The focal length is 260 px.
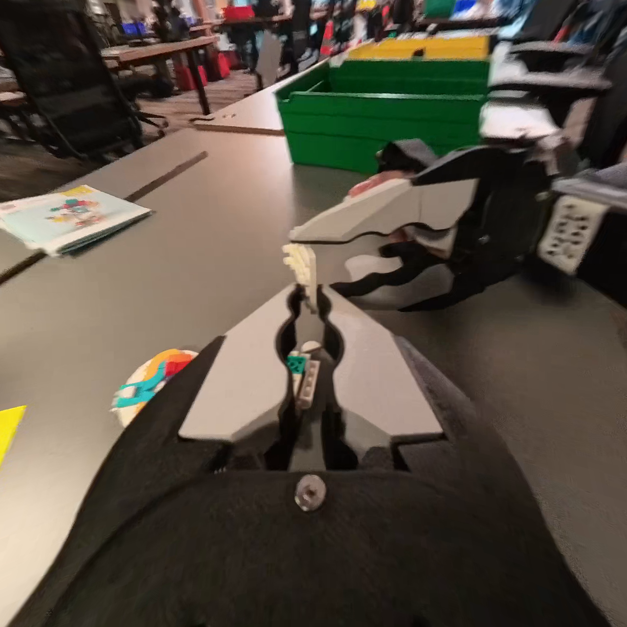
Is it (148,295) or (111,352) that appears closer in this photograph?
(111,352)

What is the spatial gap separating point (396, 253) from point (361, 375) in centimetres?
13.1

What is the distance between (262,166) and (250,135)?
178 mm

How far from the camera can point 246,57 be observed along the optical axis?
477.5 centimetres

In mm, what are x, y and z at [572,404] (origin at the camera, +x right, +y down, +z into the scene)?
(173, 61, 175)

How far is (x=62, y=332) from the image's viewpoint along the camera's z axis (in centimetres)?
24.4

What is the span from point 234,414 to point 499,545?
0.058 meters

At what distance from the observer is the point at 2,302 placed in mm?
275

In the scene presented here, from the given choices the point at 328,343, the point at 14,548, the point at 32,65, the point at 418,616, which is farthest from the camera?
the point at 32,65

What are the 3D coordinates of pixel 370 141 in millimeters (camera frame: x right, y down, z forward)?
(83, -249, 382)

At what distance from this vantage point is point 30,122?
4.631 feet

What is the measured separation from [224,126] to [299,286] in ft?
2.193

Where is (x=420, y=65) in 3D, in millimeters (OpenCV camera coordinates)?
(182, -420, 445)

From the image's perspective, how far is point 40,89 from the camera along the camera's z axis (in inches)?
52.22

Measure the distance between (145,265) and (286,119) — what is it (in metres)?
0.301

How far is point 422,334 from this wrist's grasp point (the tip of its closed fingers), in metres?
0.117

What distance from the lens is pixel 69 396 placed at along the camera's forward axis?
0.662 feet

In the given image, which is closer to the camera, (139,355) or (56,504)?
(56,504)

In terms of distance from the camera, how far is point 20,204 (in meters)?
0.371

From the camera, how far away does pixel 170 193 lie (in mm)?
415

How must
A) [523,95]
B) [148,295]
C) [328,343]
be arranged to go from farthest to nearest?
[523,95]
[148,295]
[328,343]

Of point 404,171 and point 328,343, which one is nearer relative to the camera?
point 328,343

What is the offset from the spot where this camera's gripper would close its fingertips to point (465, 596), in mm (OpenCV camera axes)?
(22, 57, -113)

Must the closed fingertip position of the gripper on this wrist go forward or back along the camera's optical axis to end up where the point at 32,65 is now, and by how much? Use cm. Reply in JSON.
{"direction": "forward", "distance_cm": 111.5}

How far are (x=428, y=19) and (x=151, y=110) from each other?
356.4cm

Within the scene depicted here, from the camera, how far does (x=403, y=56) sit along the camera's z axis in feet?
2.243

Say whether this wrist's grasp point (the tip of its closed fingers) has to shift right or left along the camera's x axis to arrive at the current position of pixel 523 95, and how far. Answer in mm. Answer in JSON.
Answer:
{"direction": "right", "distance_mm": 509}
